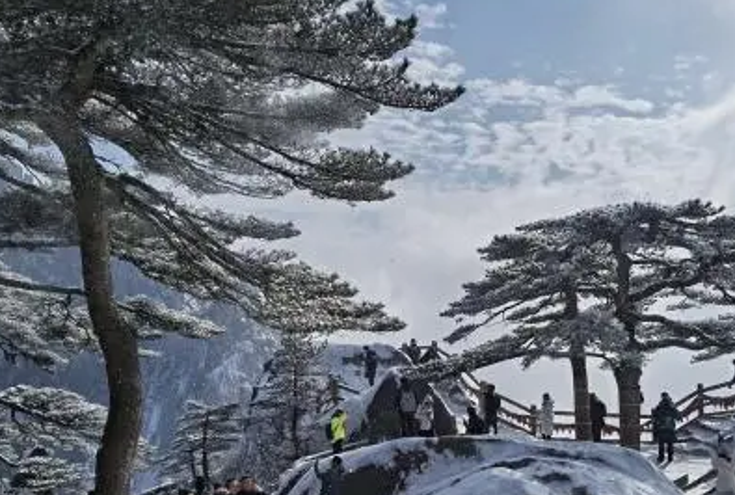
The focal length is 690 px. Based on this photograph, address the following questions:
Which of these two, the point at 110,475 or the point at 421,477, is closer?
the point at 110,475

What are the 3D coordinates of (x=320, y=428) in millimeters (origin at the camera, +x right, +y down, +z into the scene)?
(-1519, 6076, 22887)

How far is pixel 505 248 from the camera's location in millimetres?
20795

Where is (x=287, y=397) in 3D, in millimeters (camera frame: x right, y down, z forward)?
(-3468, 6627, 30388)

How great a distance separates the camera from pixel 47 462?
20149 millimetres

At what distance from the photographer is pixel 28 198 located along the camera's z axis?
10.5 meters

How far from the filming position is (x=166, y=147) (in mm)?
8490

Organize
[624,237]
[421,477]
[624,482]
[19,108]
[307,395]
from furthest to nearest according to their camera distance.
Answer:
[307,395]
[624,237]
[421,477]
[624,482]
[19,108]

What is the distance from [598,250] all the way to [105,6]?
15994 millimetres

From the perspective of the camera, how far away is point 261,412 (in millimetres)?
30966

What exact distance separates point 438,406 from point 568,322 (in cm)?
695

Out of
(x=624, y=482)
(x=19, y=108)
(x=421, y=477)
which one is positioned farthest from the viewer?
(x=421, y=477)

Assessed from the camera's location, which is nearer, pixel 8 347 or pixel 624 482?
pixel 624 482

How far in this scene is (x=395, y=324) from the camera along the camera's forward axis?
9.13 metres

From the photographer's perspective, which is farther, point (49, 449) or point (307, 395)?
point (307, 395)

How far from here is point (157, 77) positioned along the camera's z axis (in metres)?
7.82

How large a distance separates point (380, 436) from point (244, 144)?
13.7 metres

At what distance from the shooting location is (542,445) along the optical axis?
14.5m

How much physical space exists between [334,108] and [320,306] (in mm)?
2398

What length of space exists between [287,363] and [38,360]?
15.4 m

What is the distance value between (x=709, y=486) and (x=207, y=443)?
26.5 m

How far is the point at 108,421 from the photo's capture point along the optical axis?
7371 millimetres

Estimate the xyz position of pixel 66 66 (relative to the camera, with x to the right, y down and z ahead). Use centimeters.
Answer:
(-302, -180, 740)
